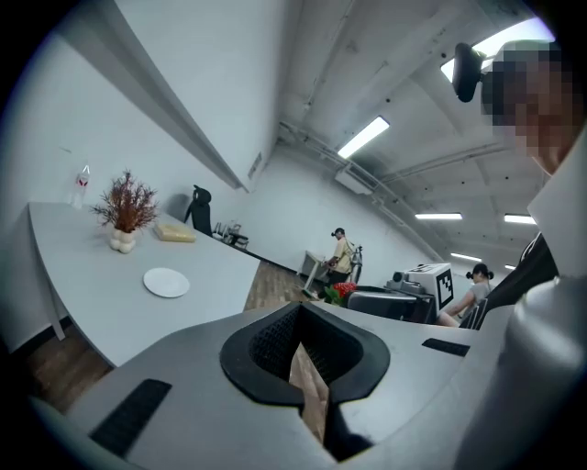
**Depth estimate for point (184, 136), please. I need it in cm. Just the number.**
80.5

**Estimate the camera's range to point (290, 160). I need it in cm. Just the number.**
345.6

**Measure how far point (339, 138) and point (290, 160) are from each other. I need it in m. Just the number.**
1.413

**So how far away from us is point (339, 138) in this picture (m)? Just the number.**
2.572

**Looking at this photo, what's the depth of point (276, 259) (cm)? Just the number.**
366.6

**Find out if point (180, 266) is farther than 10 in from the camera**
yes

